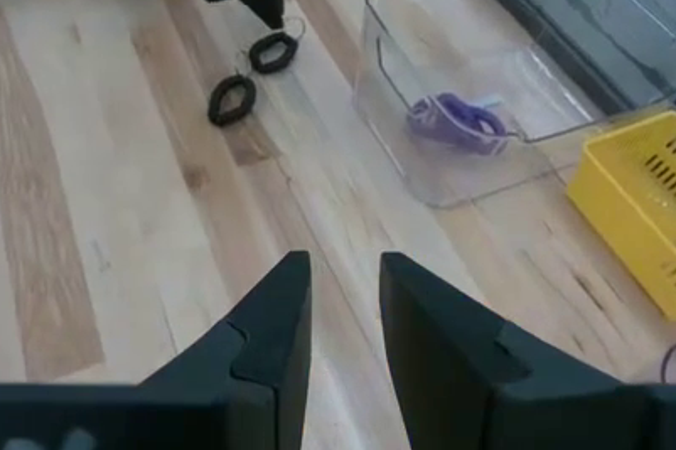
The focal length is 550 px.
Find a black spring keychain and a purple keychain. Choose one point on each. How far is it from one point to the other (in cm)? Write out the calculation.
Black spring keychain: pixel (221, 115), depth ≈ 46.3 cm
Purple keychain: pixel (450, 122), depth ≈ 46.7 cm
Gap across the image ≈ 19.5 cm
Depth gap = 46.7 - 46.3 = 0.4 cm
Distance = √(gap across the image² + depth gap²) = √(19.5² + 0.4²) = 19.5 cm
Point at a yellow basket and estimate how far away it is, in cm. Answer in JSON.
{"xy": [659, 192], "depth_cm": 47.1}
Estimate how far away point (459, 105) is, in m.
0.480
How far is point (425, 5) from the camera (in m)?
0.592
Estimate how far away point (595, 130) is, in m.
0.508
